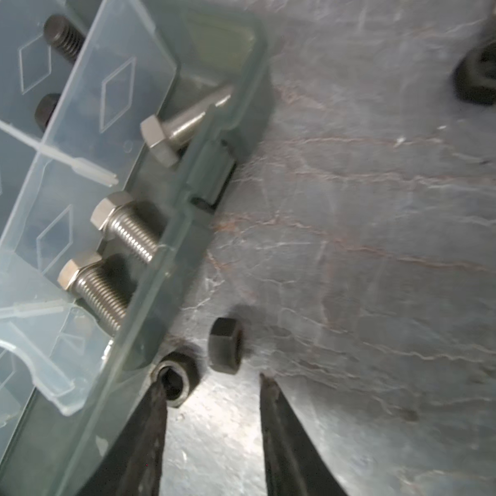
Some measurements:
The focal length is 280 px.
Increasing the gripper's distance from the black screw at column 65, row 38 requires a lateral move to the right.
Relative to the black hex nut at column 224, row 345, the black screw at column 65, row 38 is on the left in the image.
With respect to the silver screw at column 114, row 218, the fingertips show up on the right side of the frame.
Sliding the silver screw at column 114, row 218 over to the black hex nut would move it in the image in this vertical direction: down.
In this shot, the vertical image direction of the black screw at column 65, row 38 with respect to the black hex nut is up.
